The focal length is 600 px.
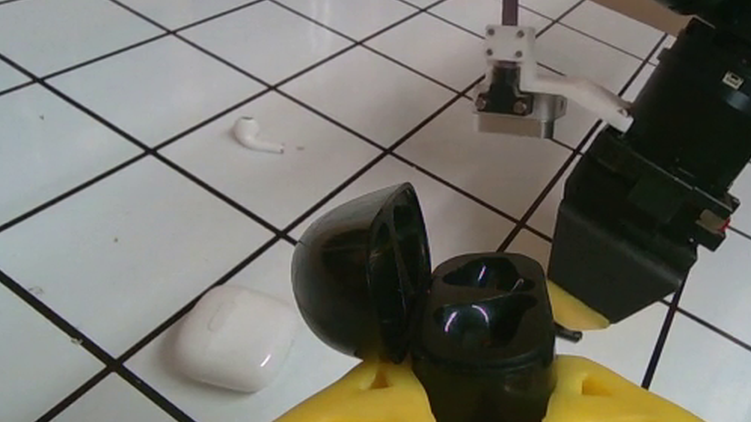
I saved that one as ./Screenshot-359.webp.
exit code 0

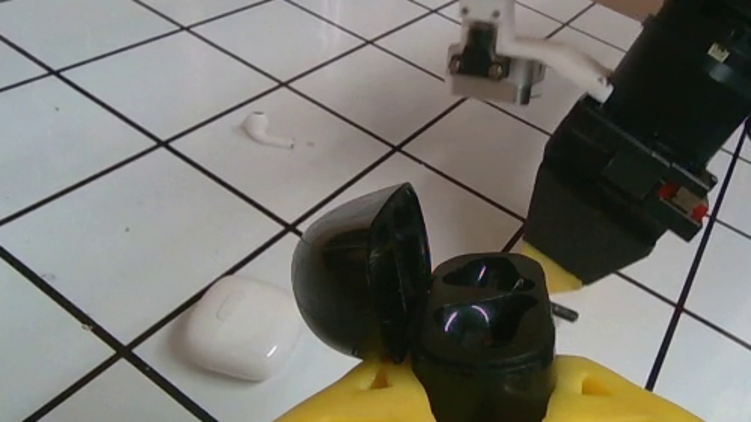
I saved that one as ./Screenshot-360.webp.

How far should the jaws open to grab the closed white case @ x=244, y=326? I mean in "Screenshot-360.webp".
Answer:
4.6 centimetres
